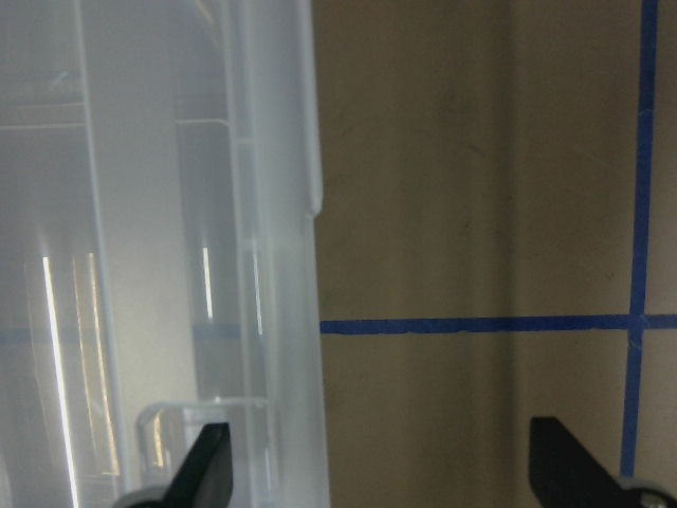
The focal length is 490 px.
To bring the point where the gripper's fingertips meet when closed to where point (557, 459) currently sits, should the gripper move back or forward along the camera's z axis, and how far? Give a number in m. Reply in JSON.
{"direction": "back", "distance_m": 0.035}

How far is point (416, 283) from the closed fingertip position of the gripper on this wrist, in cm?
17.0

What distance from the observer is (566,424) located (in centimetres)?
33.5

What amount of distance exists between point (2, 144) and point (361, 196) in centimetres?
22.6

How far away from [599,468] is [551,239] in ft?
0.74

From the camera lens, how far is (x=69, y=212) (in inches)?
12.14

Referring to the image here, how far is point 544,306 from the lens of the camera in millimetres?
324

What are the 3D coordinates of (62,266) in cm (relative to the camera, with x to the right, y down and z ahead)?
(-17.7, 0.8, 31.3)

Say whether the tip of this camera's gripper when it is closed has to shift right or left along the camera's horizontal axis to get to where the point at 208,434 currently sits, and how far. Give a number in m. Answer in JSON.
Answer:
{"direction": "left", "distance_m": 0.049}

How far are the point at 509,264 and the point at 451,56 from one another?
13.6 cm

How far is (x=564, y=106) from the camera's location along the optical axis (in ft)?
1.01

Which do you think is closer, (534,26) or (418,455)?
(534,26)

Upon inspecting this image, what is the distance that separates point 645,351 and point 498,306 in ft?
0.34

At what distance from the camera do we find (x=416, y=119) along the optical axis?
0.31m

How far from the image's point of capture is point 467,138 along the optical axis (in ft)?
1.01

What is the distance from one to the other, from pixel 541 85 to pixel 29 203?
329 millimetres

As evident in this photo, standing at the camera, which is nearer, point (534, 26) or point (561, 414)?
point (534, 26)

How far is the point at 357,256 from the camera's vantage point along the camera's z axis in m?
0.32

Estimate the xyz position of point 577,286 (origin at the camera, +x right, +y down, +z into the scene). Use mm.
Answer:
(155, 21, 322)

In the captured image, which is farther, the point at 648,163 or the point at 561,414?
the point at 561,414

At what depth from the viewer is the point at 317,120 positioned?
307 mm

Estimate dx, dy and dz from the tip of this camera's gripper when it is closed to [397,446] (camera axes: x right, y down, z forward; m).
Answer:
(0.027, 0.074, 0.177)

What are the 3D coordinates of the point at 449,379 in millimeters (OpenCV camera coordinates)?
(73, 84, 331)

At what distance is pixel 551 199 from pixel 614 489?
23.5 centimetres

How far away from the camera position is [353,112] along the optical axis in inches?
12.09
